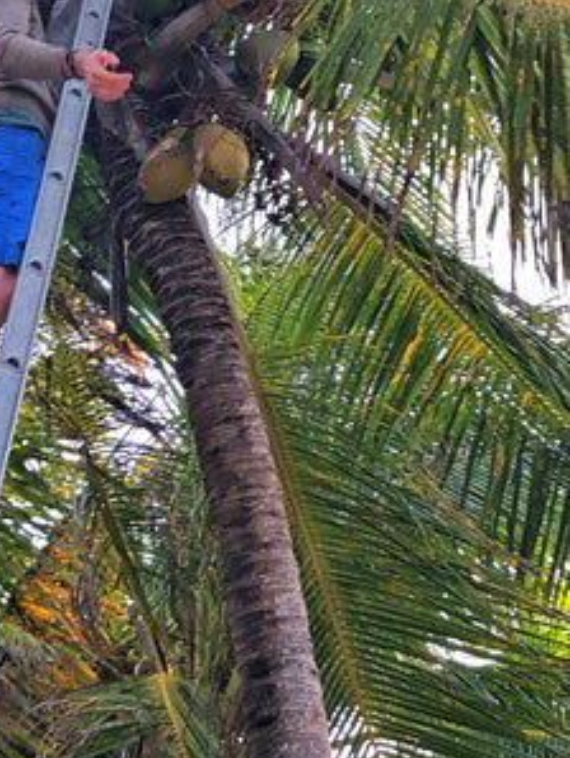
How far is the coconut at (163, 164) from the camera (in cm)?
384.2
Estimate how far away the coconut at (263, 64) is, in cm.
401.2
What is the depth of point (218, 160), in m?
3.79
